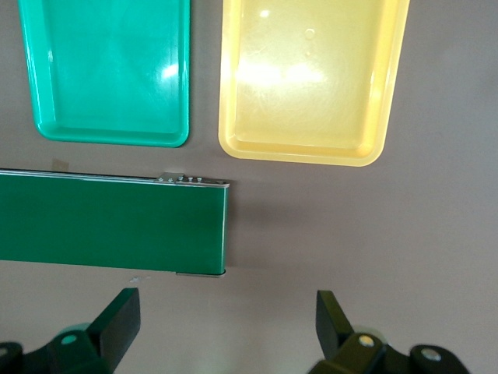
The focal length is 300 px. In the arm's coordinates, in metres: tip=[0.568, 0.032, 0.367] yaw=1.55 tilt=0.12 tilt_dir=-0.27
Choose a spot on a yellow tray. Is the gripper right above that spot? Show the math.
Yellow tray: pixel (310, 65)
Spot straight below the gripper: (248, 173)
Offset right in the picture ≈ 0.099 m
Offset up in the picture ≈ 0.174 m
Picture right, in the arm's axes = (cos(yaw), sin(yaw)) = (cos(1.55), sin(1.55)) = (0.021, 1.000)
Picture up, in the arm's axes = (-sin(yaw), cos(yaw)) = (-1.000, 0.021)
Move = offset right · picture right + offset up · picture up = 0.099 · (0.021, 1.000) + 0.174 · (-1.000, 0.021) = (-0.172, 0.103) m
Goal = tip + move = (0.568, 0.032) + (-0.172, 0.103) = (0.396, 0.135) m
Distance to move = √((-0.172)² + 0.103²) = 0.200 m
Lined up (within 0.02 m)? 0.200 ≥ 0.02, so no
